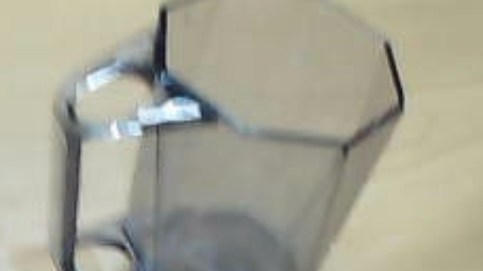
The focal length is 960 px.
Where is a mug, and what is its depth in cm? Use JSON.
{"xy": [261, 134], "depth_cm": 26.9}
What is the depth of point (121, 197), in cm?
37.1
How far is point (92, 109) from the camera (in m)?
0.402
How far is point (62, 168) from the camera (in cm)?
27.7
